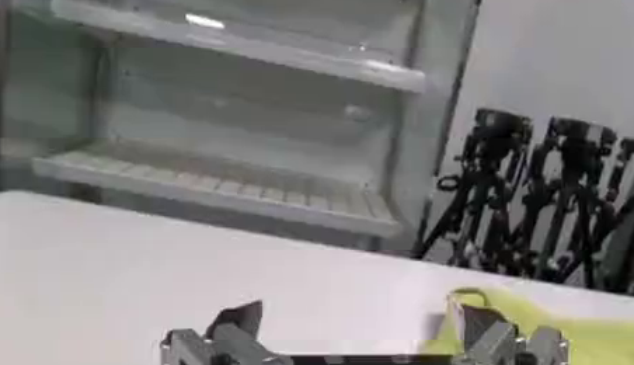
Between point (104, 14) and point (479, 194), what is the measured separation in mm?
1028

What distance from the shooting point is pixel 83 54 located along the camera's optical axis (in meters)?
1.319

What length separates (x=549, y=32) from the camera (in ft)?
5.485

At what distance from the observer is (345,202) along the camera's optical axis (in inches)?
50.61

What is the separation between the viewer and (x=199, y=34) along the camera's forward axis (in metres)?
1.071

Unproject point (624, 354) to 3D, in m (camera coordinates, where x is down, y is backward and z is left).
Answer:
(0.192, -0.495, -0.344)

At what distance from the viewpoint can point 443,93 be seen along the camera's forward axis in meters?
1.044

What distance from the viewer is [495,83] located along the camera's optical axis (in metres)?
1.687

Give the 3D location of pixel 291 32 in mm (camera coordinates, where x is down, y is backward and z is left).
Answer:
(-464, -1464, 79)

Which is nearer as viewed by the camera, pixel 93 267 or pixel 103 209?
pixel 93 267

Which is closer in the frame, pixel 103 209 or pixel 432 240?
pixel 103 209

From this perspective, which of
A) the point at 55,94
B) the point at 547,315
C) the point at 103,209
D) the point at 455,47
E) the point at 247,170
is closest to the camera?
the point at 547,315

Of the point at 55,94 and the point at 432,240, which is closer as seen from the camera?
the point at 55,94

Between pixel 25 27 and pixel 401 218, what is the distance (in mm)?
960

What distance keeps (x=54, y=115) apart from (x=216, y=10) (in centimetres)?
56.0

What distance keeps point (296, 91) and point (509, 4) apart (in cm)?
84.6

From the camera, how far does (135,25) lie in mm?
1056

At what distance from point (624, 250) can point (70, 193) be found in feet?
5.594

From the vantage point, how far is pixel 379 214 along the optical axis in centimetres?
123.5

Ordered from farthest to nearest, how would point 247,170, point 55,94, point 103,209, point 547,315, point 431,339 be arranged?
point 247,170, point 55,94, point 103,209, point 547,315, point 431,339

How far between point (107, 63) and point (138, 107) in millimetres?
149

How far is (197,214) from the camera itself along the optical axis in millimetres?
1482

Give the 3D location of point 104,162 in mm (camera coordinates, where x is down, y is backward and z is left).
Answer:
(-51, -1199, 542)
